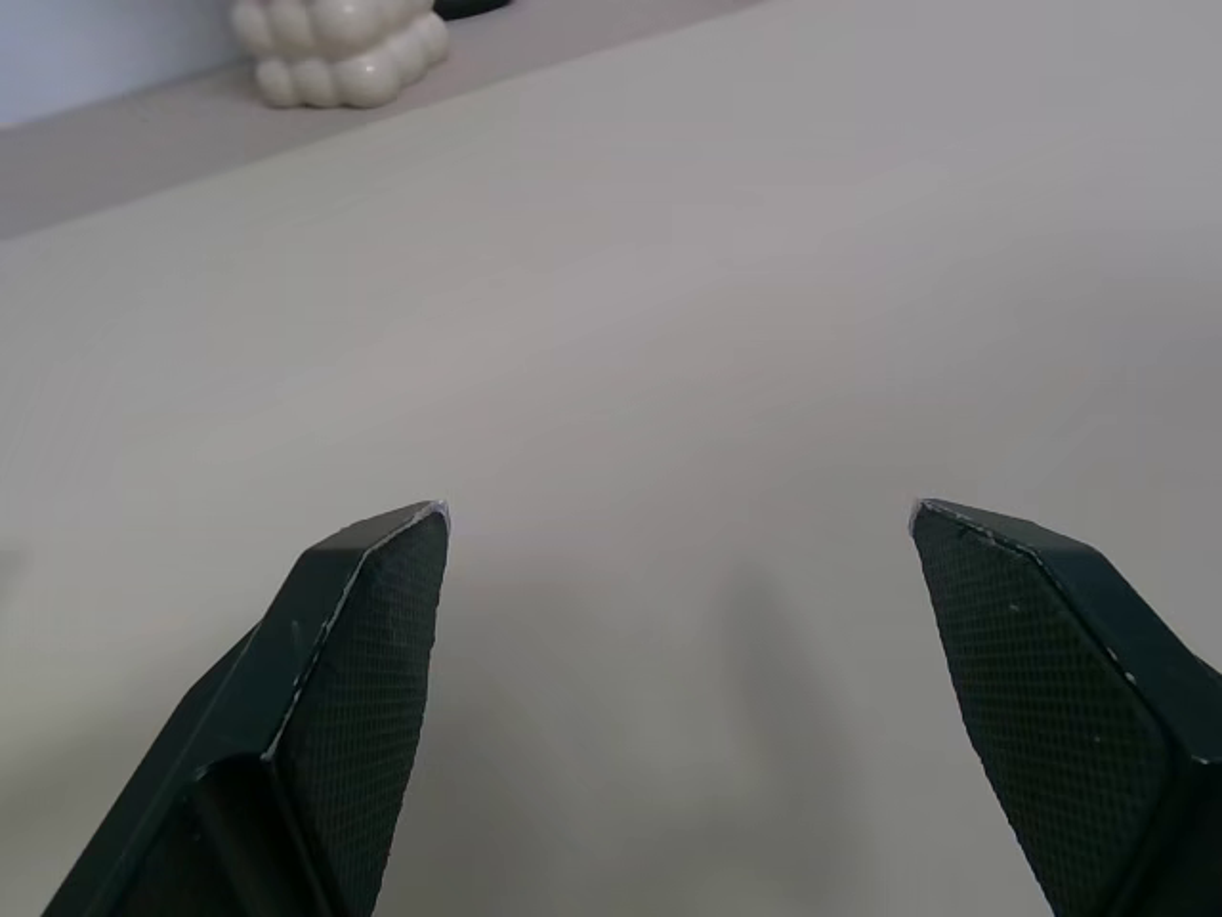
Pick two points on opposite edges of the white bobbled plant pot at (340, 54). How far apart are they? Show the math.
True size: about 10.8 cm
Edges: (251, 54), (447, 54)
Size in pixels = 447 - 251 = 196 px
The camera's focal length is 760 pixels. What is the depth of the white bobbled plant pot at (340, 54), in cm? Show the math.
Distance from the camera = focal length * true size / size in pixels = 760 * 10.8 / 196 = 41.9 cm
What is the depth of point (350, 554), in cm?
7.4
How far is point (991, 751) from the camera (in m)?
0.081
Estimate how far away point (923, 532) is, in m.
0.099
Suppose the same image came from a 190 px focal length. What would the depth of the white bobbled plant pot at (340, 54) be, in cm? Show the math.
Distance from the camera = focal length * true size / size in pixels = 190 * 10.8 / 196 = 10.5 cm
